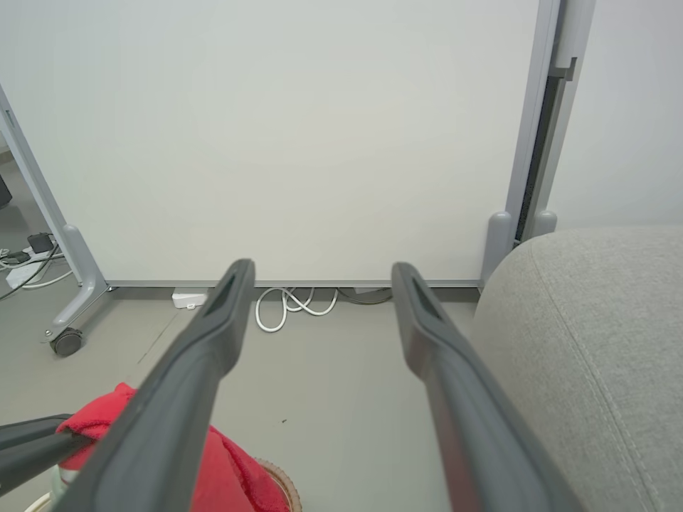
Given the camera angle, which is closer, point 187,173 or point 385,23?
point 385,23

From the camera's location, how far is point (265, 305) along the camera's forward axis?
2.789 ft

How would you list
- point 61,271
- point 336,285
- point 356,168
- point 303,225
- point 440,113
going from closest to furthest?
point 440,113
point 356,168
point 303,225
point 336,285
point 61,271

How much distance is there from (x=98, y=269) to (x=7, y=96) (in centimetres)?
41.5

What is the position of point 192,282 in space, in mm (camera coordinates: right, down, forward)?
(-366, 65, 834)

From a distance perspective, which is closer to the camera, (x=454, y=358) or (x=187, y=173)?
(x=454, y=358)

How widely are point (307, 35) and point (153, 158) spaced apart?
37.9 cm

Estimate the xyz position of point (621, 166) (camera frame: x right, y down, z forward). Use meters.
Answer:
(0.482, -0.155, 0.600)

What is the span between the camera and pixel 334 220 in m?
0.708

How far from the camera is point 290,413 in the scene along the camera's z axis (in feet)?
1.985

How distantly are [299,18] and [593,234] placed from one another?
50.0 centimetres

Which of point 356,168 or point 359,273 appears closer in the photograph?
point 356,168

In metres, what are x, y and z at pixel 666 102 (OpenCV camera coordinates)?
(0.510, -0.240, 0.536)

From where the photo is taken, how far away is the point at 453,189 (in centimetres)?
65.2

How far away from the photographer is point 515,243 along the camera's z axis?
71.2 centimetres

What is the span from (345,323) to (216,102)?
20.25 inches

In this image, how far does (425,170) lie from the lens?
2.087 ft

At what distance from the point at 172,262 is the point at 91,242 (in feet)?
0.666

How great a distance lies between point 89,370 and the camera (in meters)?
0.709

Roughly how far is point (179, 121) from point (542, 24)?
24.08 inches

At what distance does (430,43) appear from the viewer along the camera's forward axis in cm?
52.7

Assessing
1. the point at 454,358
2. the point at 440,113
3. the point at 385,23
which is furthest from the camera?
the point at 440,113

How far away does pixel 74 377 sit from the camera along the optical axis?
691 millimetres
